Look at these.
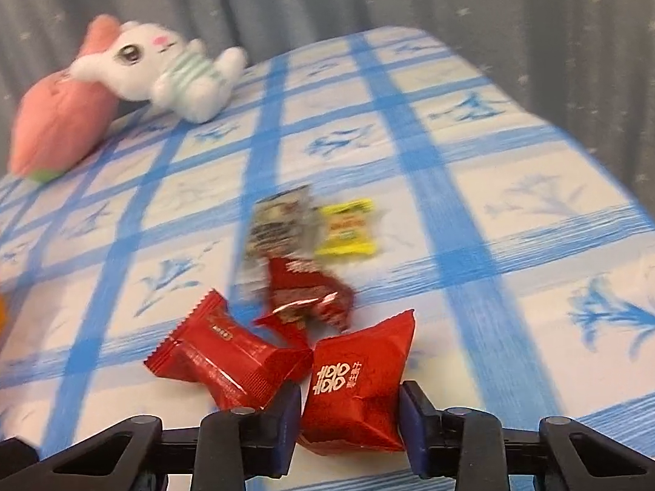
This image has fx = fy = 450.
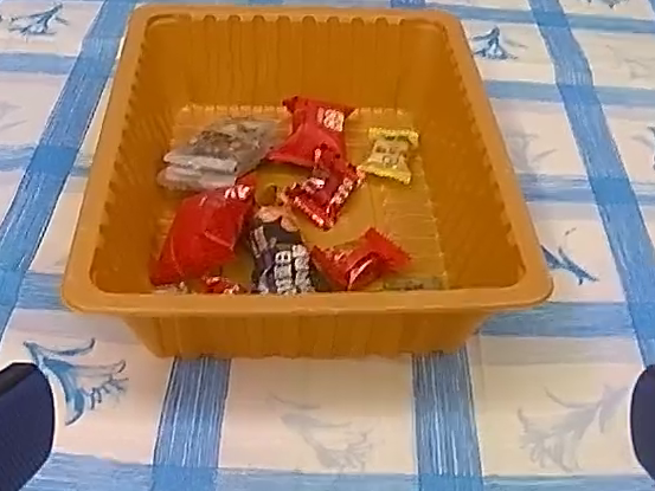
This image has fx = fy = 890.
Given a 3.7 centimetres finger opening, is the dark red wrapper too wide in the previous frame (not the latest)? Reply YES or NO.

NO

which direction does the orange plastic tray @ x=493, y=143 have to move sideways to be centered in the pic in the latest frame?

left

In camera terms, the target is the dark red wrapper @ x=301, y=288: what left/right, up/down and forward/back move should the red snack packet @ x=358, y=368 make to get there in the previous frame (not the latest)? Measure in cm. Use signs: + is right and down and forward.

-2.5, -2.5, 6.1

